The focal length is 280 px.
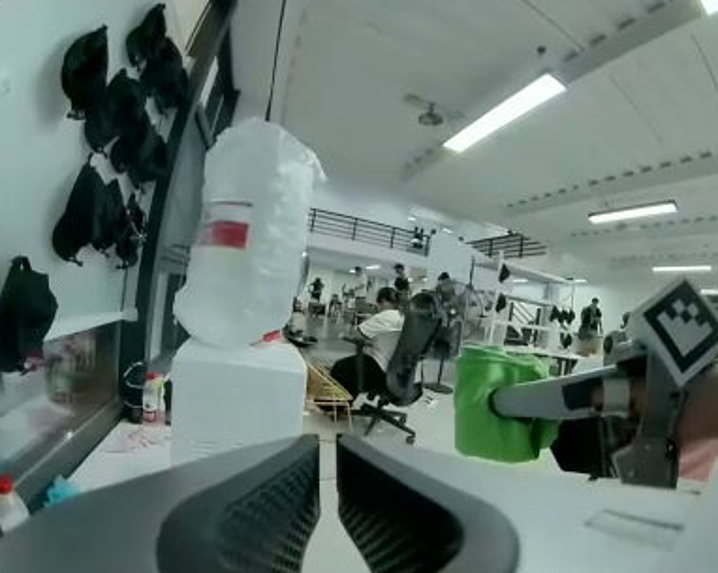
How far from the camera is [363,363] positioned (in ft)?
6.61

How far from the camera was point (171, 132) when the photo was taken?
1.00m

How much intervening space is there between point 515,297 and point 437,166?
2.14 metres

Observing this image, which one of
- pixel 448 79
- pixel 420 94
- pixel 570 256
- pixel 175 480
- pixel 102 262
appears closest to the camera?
pixel 175 480

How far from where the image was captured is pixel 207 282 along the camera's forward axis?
1.701 ft

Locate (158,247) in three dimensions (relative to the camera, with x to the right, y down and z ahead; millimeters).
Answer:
(-834, -172, 1018)

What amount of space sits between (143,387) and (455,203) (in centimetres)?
469.6

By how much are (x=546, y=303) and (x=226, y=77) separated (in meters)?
4.90

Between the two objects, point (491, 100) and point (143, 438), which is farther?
point (491, 100)

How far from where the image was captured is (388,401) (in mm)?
2016

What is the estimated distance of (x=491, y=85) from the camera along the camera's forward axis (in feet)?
6.36

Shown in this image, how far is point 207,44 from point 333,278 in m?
5.00

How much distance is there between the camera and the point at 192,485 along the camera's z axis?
0.06 meters

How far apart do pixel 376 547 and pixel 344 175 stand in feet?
14.98

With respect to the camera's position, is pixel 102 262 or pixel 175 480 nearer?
pixel 175 480

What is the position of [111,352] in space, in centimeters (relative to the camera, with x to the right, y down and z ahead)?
(-101.4, 27.0, 90.7)

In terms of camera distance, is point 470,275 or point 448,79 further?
point 470,275

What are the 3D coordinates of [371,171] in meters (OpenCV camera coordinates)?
(0.194, -1.681, 4.009)

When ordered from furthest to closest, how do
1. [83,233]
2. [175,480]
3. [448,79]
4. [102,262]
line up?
[448,79], [102,262], [83,233], [175,480]

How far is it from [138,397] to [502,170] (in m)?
4.02

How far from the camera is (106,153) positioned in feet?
2.03

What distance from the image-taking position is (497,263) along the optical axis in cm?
379.7

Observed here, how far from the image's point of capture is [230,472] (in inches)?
2.78
